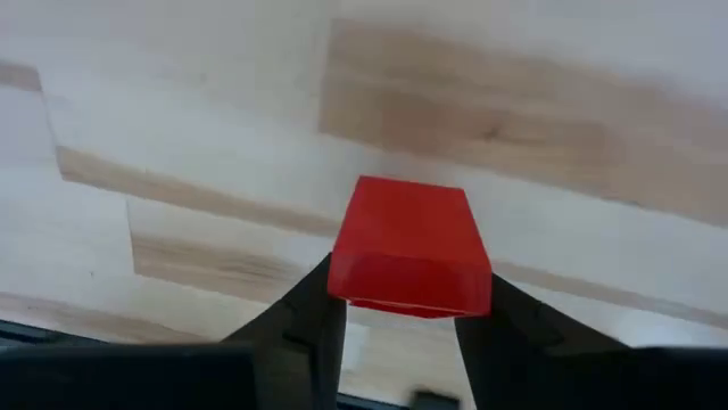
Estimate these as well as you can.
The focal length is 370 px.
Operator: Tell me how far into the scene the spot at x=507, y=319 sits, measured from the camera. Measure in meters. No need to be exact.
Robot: It's 0.07 meters away.
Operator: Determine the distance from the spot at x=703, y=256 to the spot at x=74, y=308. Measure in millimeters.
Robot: About 284 millimeters apart.
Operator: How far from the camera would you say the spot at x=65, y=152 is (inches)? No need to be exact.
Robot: Its depth is about 6 inches.
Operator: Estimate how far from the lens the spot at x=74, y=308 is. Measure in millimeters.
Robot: Looks like 188 millimeters.
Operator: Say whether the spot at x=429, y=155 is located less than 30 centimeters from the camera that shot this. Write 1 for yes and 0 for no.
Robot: 1
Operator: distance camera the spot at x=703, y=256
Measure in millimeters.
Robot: 139 millimeters or so.
